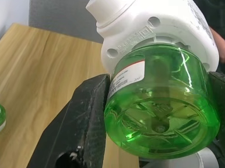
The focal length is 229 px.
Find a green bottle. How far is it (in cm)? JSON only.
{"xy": [160, 111], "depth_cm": 8.0}
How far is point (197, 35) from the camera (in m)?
0.10
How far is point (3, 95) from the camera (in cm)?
30.9
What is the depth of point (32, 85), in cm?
34.0
